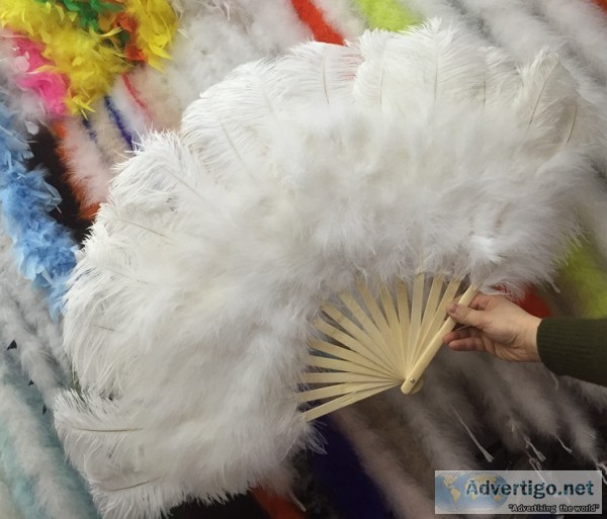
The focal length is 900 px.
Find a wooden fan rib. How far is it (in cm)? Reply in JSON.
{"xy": [433, 346], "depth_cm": 125.2}
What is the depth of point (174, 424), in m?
1.26
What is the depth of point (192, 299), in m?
1.24
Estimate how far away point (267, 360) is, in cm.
122.7
